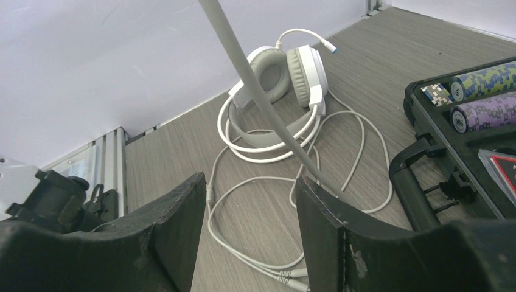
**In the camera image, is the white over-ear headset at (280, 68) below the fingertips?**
no

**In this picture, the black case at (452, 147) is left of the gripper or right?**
right

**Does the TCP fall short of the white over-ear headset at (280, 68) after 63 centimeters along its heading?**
no

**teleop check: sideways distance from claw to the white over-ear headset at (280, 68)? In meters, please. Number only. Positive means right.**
+0.052

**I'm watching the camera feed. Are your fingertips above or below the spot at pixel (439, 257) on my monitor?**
above

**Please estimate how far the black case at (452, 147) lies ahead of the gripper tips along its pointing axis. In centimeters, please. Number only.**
10.3

